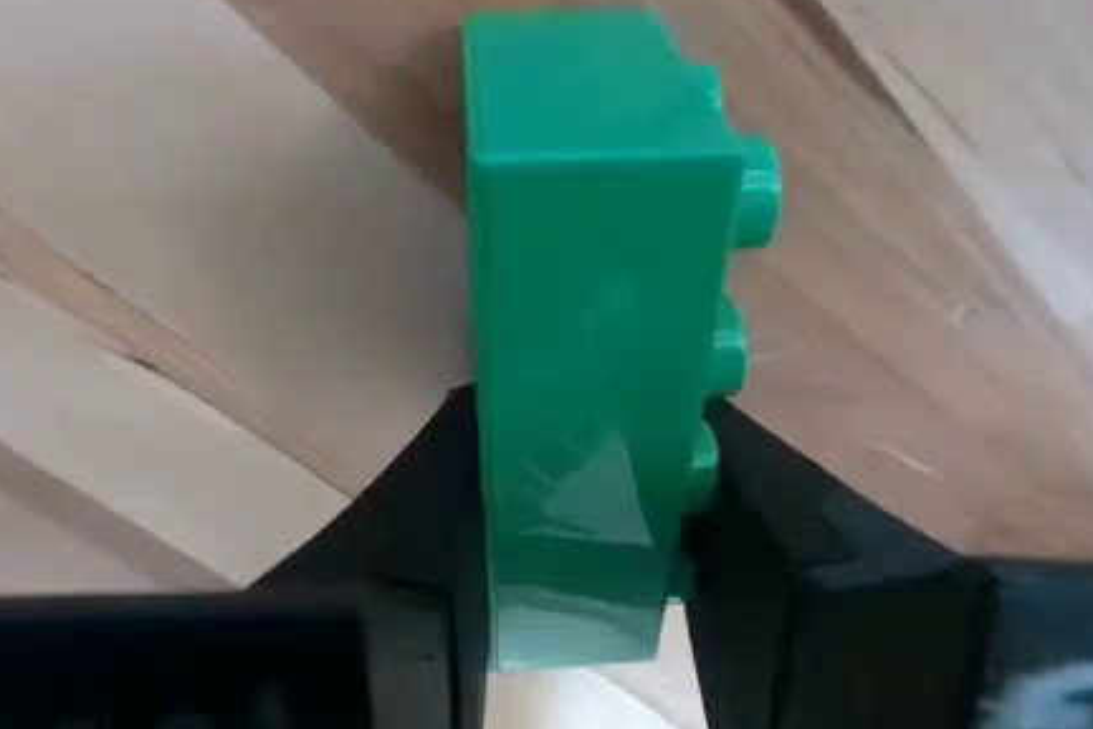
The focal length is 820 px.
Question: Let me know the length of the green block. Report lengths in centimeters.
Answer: About 6.9 cm

